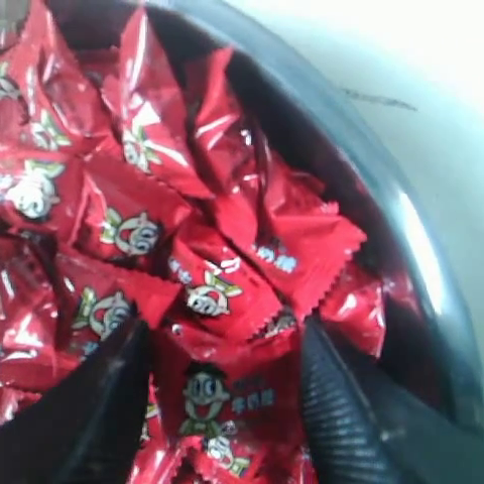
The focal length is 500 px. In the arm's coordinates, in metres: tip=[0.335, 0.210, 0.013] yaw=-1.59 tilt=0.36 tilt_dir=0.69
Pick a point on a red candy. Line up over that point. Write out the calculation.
Red candy: pixel (352, 310)
Where the gripper would land: (229, 348)
Error right in the picture: about 0.029 m
Error up in the picture: about 0.011 m
Picture right, in the arm's axes = (cos(yaw), sin(yaw)) = (cos(-1.59), sin(-1.59)) = (-0.019, -1.000)
Picture up, in the arm's axes = (-sin(yaw), cos(yaw)) = (1.000, -0.019)
Move = error right * picture right + error up * picture up = 0.029 * (-0.019, -1.000) + 0.011 * (1.000, -0.019) = (0.010, -0.029) m
Target = tip + move = (0.335, 0.210) + (0.010, -0.029) = (0.345, 0.181) m
Distance to move = sqrt(0.010^2 + (-0.029)^2) = 0.031 m
Lined up to begin with (within 0.02 m)? 0.031 >= 0.02, so no
